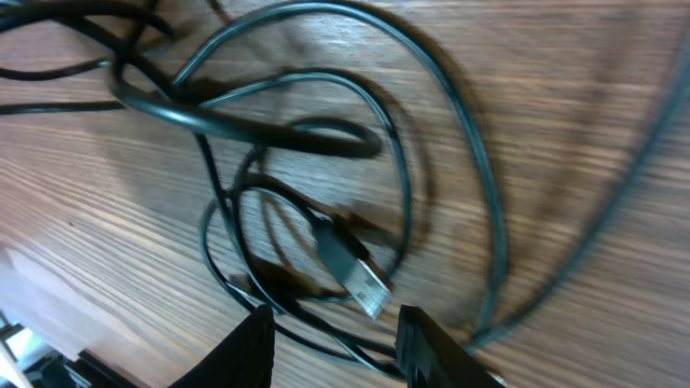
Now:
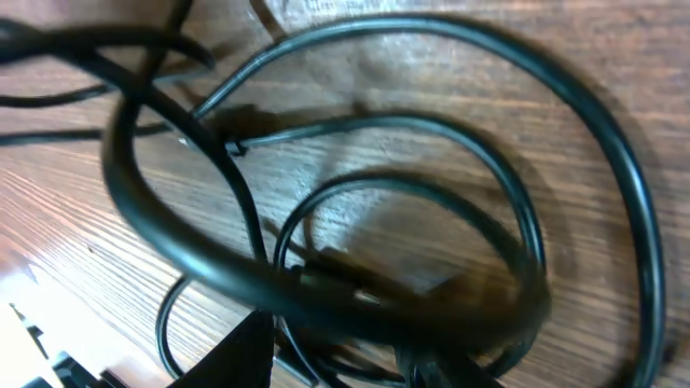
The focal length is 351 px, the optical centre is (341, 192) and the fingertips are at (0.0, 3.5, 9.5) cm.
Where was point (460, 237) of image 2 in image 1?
[365, 174]
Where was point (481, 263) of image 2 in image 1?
[380, 191]
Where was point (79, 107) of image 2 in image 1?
[62, 87]
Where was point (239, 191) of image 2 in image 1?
[203, 145]
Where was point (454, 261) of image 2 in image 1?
[362, 194]
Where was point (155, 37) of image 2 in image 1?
[135, 11]
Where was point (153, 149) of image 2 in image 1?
[130, 121]
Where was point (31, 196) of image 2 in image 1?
[11, 176]
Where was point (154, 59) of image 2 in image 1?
[135, 29]
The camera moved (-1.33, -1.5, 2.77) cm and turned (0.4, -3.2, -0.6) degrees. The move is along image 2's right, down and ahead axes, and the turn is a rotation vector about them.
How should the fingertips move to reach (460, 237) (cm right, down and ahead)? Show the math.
Match in image 1: (365, 174)
Lens distortion: small
With the camera's turn undone = (365, 174) rotated by (-0.4, 3.2, 0.6) degrees = (385, 177)
Parallax in x = 385 - 460 = -75 px
Pixels from centre = 385 - 341 = 44 px
Depth = (focal length * move right - pixels from centre * move ahead) / parallax = (351 * (-1.33) - 44 * 2.77) / (-75) = (-466.83 - 121.88) / (-75) = -588.71 / (-75) = 7.8 cm
Right of the camera = (x - centre x) * depth / focal length = (460 - 341) * 7.8 / 351 = 2.6 cm
Down from the camera = (y - centre y) * depth / focal length = (237 - 192) * 7.8 / 351 = 1.0 cm
Offset = (right, down, depth) - fingertips = (2.6, 1.0, 7.8) - (0.0, 3.5, 9.5) = (2.6, -2.5, -1.7) cm
Between the fingers? no
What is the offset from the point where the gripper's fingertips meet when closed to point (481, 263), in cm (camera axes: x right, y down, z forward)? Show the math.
Match in image 1: (380, 191)
Lens distortion: small
With the camera's turn undone = (380, 191) rotated by (-0.4, 3.2, 0.6) degrees = (400, 194)
Parallax in x = 400 - 481 = -81 px
Pixels from centre = 400 - 341 = 59 px
Depth = (focal length * move right - pixels from centre * move ahead) / parallax = (351 * (-1.33) - 59 * 2.77) / (-81) = (-466.83 - 163.43) / (-81) = -630.26 / (-81) = 7.8 cm
Right of the camera = (x - centre x) * depth / focal length = (481 - 341) * 7.8 / 351 = 3.1 cm
Down from the camera = (y - centre y) * depth / focal length = (263 - 192) * 7.8 / 351 = 1.6 cm
Offset = (right, down, depth) - fingertips = (3.1, 1.6, 7.8) - (0.0, 3.5, 9.5) = (3.1, -1.9, -1.7) cm
Between the fingers? no
